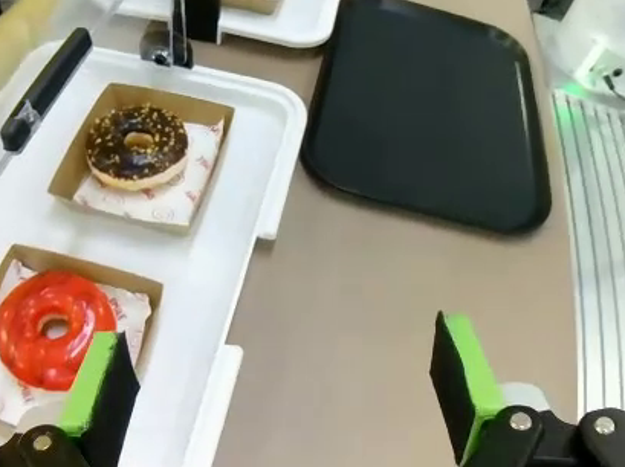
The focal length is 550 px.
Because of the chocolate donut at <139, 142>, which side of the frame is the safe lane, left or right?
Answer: right
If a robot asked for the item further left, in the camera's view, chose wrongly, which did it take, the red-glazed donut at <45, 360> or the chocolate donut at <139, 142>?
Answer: the chocolate donut
